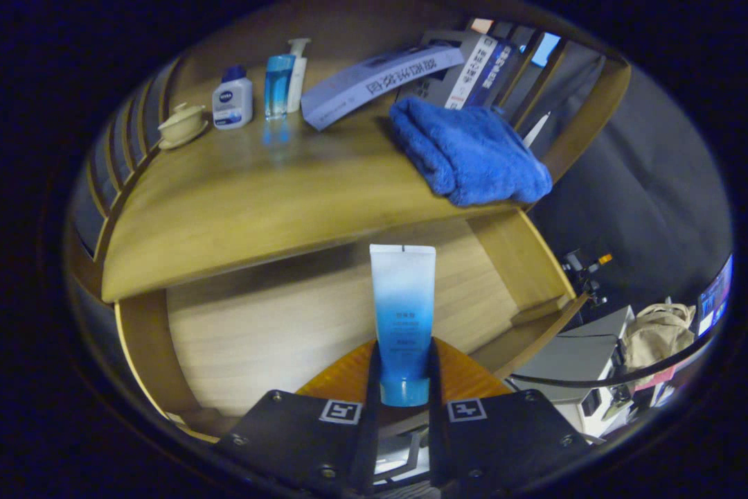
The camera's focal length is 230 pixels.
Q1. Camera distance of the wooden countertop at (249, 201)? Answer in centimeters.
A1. around 15.5 centimeters

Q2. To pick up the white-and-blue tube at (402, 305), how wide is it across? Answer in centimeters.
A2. around 3.2 centimeters

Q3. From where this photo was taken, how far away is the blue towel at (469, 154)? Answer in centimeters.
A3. around 18.6 centimeters

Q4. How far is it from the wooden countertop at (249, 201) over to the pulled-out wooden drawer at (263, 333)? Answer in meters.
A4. around 0.163 meters

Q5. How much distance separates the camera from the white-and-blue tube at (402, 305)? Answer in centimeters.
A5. around 12.1 centimeters

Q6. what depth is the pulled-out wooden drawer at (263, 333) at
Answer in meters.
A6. around 0.206 meters

